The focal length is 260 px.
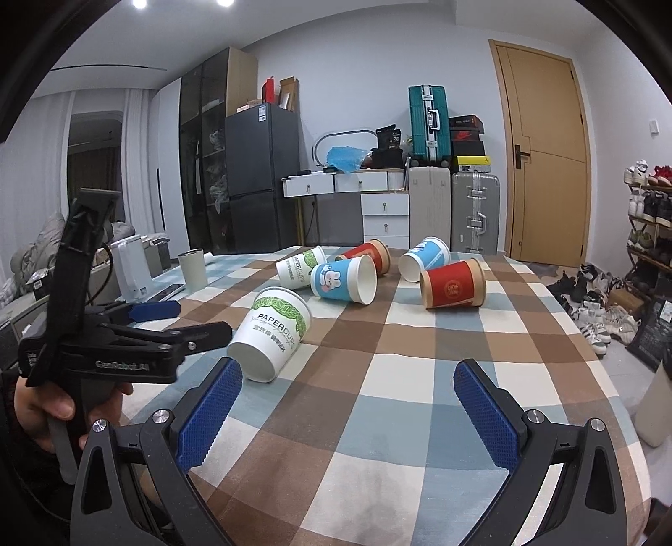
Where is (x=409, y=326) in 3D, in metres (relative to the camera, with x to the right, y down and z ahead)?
(0.080, 0.047, 0.321)

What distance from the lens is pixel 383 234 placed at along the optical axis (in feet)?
6.191

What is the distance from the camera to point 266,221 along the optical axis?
2.082 m

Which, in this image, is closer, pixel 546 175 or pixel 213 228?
pixel 546 175

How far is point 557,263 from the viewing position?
1908mm

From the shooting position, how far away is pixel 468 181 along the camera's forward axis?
153.0cm

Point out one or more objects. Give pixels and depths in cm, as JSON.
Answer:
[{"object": "white kettle", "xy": [132, 273], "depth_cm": 67.0}]

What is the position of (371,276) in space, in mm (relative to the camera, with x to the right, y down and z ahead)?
(39, -22, 404)

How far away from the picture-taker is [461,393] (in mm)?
99

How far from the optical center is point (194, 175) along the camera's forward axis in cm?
222.0

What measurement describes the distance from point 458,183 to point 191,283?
1689 millimetres

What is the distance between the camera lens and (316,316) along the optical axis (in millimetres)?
365

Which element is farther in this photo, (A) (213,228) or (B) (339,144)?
(A) (213,228)

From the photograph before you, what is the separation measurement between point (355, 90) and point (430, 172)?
119.6cm

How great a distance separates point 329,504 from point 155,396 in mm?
212

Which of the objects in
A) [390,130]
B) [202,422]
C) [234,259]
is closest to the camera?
[202,422]

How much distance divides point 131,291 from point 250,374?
0.820m

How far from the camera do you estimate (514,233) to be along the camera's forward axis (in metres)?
1.979
